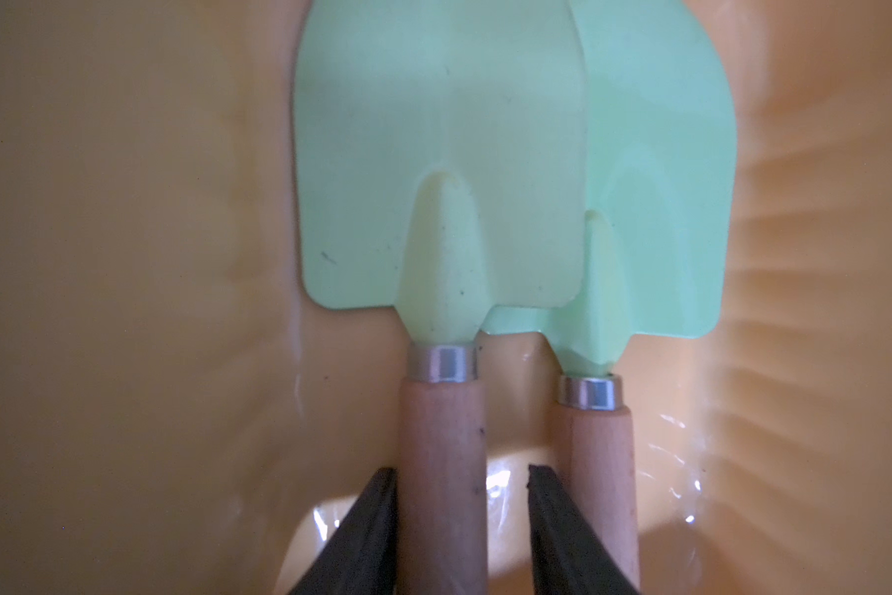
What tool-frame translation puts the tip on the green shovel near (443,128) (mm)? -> Left 5 mm; up 85 mm; forward 34 mm
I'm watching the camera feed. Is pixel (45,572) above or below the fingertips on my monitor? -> Below
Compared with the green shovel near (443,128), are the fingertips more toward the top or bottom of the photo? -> Bottom
